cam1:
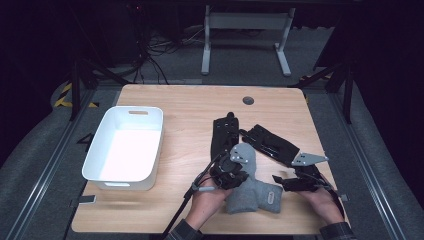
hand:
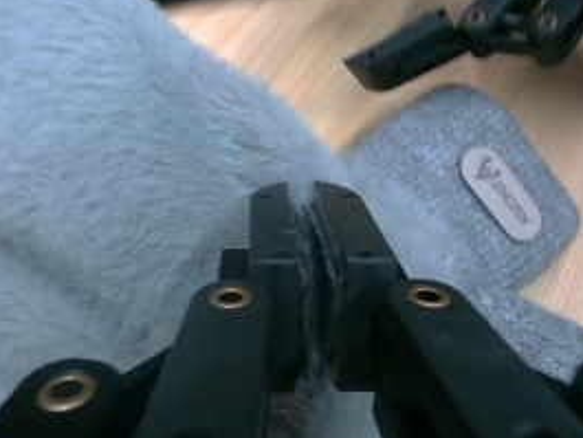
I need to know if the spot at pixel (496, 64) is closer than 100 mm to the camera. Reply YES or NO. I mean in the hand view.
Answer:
NO
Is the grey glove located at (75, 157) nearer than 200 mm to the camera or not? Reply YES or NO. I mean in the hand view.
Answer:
YES
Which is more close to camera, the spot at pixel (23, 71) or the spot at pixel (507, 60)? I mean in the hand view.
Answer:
the spot at pixel (23, 71)
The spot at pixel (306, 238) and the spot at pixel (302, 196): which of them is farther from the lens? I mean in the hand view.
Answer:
the spot at pixel (302, 196)
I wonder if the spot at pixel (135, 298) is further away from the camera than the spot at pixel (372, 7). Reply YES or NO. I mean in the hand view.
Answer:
NO
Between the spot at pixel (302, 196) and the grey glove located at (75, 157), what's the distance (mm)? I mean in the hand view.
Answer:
57 mm
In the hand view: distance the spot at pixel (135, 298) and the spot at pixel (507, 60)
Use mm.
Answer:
229 mm
